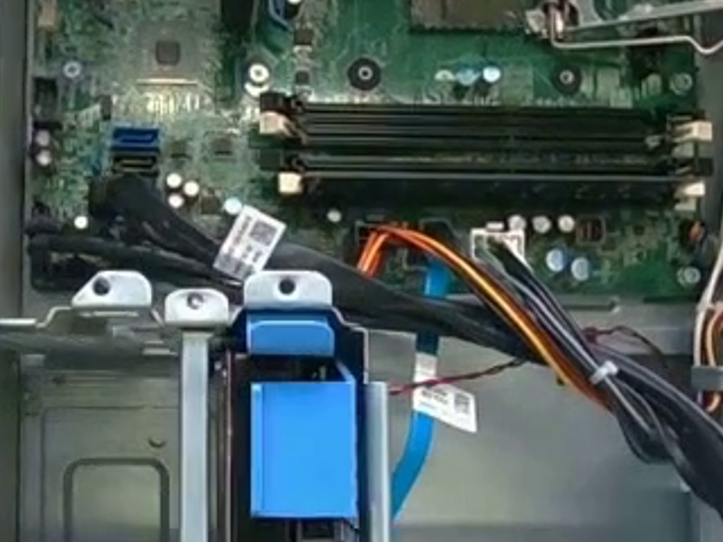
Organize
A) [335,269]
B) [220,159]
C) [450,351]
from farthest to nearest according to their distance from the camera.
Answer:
[220,159]
[450,351]
[335,269]

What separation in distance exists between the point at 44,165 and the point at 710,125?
0.764 ft

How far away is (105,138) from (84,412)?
98 mm

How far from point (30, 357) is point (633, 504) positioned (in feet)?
0.76

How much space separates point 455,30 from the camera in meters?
0.34

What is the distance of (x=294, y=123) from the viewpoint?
1.025 feet

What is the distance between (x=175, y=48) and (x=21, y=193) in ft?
0.25

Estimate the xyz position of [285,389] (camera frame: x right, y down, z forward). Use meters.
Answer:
(-0.015, 0.023, 0.173)

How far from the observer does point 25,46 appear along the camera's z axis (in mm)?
305

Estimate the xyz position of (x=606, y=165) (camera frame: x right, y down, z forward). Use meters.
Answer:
(0.086, -0.037, 0.336)

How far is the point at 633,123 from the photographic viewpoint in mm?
342

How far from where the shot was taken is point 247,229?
245mm

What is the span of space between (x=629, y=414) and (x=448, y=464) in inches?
3.37

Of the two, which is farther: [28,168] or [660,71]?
[660,71]

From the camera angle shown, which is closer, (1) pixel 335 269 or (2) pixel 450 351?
(1) pixel 335 269

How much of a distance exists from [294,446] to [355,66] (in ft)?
0.63

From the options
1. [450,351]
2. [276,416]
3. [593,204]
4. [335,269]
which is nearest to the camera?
[276,416]

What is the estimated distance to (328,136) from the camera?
0.32 metres

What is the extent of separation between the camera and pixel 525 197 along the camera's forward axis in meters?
0.32

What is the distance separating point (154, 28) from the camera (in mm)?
321

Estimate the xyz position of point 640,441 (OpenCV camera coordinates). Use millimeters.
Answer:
(82, 51, 277)

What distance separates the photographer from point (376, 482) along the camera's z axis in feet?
0.60
